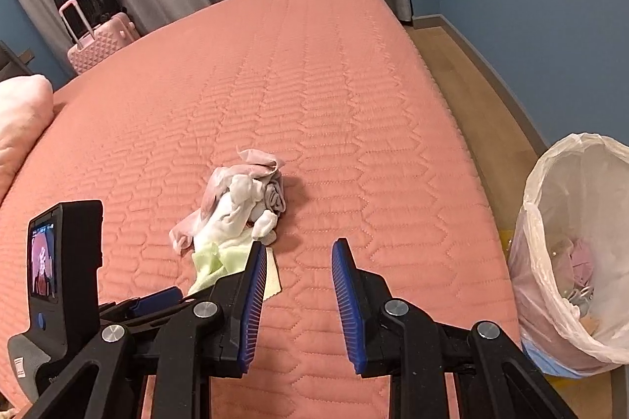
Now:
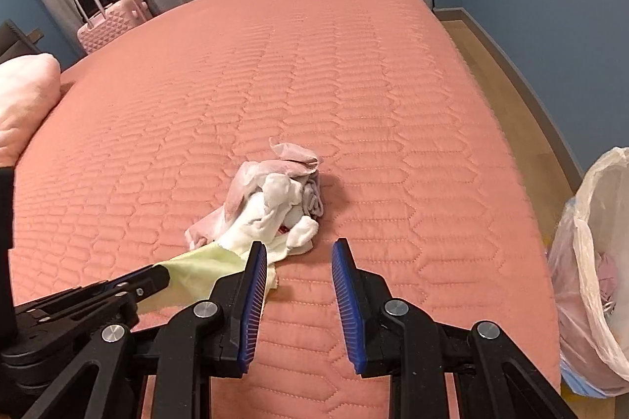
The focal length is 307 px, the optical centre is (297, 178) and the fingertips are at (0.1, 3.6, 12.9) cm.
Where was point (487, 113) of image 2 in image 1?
[442, 113]
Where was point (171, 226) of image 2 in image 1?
[158, 228]
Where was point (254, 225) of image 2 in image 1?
[224, 220]
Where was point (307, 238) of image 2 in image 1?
[268, 229]
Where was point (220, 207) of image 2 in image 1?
[198, 209]
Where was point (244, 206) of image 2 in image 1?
[216, 205]
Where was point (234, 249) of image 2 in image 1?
[207, 243]
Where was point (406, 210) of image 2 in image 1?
[359, 203]
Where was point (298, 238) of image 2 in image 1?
[260, 230]
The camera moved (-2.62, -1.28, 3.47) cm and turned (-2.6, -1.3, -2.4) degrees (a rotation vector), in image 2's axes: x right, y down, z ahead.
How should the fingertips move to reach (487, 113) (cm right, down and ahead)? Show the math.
In image 1: (442, 113)
Lens distortion: too large to triangulate
Depth ≈ 27.5 cm
Right of the camera ≈ 20.0 cm
Down from the camera ≈ -6.9 cm
Offset = (right, down, depth) - fingertips = (20.0, -6.9, 27.5) - (0.1, 3.6, 12.9) = (19.9, -10.5, 14.6) cm
Between the fingers? no
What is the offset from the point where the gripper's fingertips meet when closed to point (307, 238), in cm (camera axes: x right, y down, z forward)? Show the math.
In image 1: (268, 229)
Lens distortion: small
Corrected for the turn = (268, 229) rotated by (2.6, 1.3, 2.4) degrees = (273, 214)
Shift in x = 273 - 307 = -34 px
Pixels from centre = 273 - 297 = -24 px
Depth = (focal length × move right - pixels from centre × move ahead) / shift = (307 × (-2.62) - (-24) × 3.47) / (-34) = (-804.34 - (-83.28)) / (-34) = -721.06 / (-34) = 21.2 cm
Right of the camera = (x - centre x) × depth / focal length = (307 - 297) × 21.2 / 307 = 0.7 cm
Down from the camera = (y - centre y) × depth / focal length = (238 - 178) × 21.2 / 307 = 4.1 cm
Offset = (right, down, depth) - fingertips = (0.7, 4.1, 21.2) - (0.1, 3.6, 12.9) = (0.6, 0.5, 8.3) cm
Between the fingers? no
